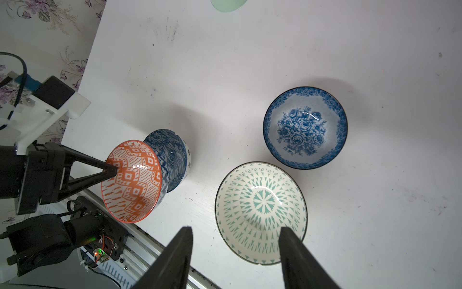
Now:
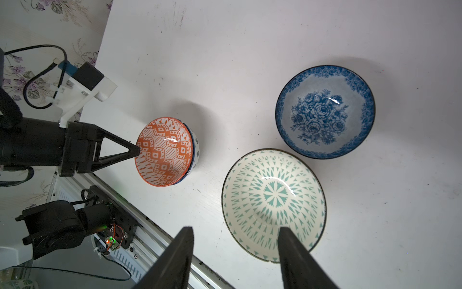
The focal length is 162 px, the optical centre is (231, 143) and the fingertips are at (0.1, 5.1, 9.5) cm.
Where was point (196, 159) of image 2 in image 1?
[187, 169]
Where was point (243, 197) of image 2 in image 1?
[235, 205]
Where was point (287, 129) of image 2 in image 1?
[274, 142]
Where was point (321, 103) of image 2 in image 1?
[303, 118]
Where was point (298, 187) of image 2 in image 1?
[283, 195]
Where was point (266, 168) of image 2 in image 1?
[255, 178]
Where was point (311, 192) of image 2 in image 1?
[295, 199]
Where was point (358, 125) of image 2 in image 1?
[334, 139]
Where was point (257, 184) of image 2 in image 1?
[247, 193]
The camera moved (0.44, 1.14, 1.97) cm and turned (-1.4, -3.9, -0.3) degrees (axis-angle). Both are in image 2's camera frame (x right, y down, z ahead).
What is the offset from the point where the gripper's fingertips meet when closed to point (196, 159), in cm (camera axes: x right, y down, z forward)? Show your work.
In image 1: (187, 169)
Lens distortion: small
Corrected for the turn = (187, 169) rotated by (1.4, 3.9, 0.3) degrees = (199, 164)
Shift in y = 164 - 159 = 5 px, too small to triangulate
Estimated depth ≈ 30.2 cm
Right of the camera ≈ -6.7 cm
Down from the camera ≈ 2.7 cm
Offset = (right, down, depth) - fingertips = (-6.7, 2.7, 30.2) - (0.1, 5.1, 9.5) = (-6.8, -2.4, 20.7) cm
Between the fingers? no
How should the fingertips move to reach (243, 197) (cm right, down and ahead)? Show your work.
In image 1: (235, 205)
Lens distortion: small
Corrected for the turn = (235, 205) rotated by (1.4, 3.9, 0.3) degrees = (246, 201)
Shift in y = 201 - 197 = 4 px, too small to triangulate
Estimated depth ≈ 22.9 cm
Right of the camera ≈ 1.7 cm
Down from the camera ≈ 7.1 cm
Offset = (right, down, depth) - fingertips = (1.7, 7.1, 22.9) - (0.1, 5.1, 9.5) = (1.6, 2.0, 13.4) cm
Between the fingers? no
